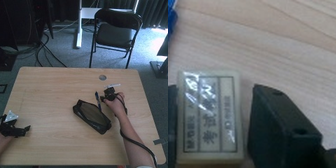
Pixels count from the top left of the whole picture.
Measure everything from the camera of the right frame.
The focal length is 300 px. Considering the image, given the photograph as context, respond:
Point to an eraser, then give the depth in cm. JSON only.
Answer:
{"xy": [209, 115], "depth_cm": 9.8}

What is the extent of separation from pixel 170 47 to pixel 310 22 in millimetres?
61

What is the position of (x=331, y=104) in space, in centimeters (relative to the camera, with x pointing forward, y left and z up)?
(12.4, -2.9, -0.8)

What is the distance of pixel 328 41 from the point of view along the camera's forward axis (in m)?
0.136

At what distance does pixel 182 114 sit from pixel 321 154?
0.042 meters

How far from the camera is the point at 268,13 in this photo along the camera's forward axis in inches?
5.42

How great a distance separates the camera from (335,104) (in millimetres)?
125

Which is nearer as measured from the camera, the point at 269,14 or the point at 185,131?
the point at 185,131

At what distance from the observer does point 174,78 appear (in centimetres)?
11.8

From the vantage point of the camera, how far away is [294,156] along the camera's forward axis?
75mm

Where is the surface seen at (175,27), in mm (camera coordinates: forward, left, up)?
(128, 33, 25)

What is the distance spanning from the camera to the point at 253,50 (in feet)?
0.423

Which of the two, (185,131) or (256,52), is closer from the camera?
(185,131)

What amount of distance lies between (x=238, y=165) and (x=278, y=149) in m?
0.035

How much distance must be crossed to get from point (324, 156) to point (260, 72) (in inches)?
2.23

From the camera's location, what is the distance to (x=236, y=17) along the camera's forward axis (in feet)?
0.441

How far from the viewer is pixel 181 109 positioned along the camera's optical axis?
91mm
